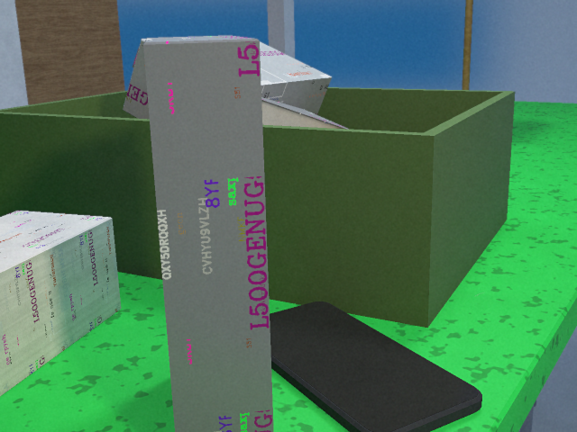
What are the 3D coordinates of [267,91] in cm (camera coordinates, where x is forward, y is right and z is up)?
(55.2, -1.7, 10.1)

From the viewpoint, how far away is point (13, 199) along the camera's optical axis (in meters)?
0.57

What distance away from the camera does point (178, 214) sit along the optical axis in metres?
0.26

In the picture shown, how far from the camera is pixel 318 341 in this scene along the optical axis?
391 mm

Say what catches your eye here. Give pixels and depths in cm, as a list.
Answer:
- box (212,229): 26.0 cm

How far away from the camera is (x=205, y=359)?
0.27 meters

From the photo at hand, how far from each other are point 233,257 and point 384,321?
19.5 centimetres

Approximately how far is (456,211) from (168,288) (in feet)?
0.84

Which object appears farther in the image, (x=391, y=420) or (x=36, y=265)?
(x=36, y=265)

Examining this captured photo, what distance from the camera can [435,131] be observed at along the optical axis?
0.40 meters

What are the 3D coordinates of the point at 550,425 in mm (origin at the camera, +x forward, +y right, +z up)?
(1952, 748, -599)

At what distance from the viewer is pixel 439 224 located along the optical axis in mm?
423

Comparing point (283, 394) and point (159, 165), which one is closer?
point (159, 165)

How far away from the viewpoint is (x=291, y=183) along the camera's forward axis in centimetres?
44.2

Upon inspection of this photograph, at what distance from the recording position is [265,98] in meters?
0.55

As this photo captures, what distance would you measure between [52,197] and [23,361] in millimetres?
204

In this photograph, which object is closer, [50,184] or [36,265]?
[36,265]

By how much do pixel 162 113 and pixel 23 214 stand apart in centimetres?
25.2
